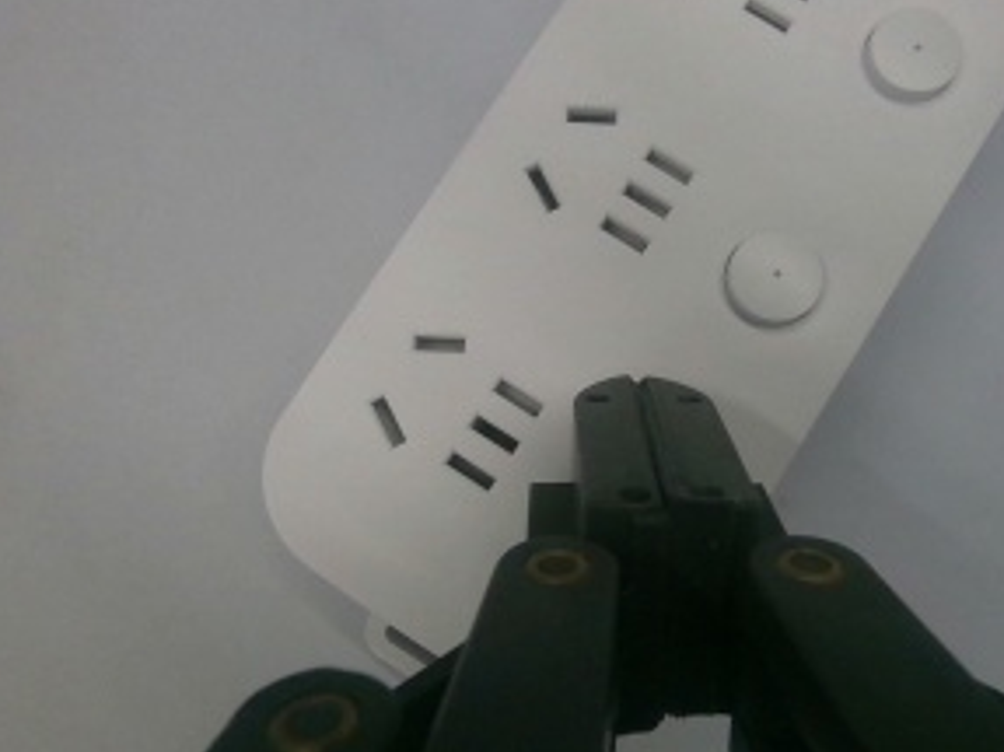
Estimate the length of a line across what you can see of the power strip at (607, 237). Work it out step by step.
Actual span ≈ 6.6 cm
Edges: (466, 141), (832, 391)
Apparent span = √((832 - 466)² + (391 - 141)²) = 443 px
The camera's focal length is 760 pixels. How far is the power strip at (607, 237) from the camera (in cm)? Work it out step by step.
Depth = focal length · actual span / apparent span = 760 · 6.6 / 443 = 11.3 cm
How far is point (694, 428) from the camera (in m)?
0.083
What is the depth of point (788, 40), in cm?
11.7
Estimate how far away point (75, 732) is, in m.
0.136
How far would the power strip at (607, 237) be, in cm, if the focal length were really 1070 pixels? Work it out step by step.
Depth = focal length · actual span / apparent span = 1070 · 6.6 / 443 = 15.9 cm
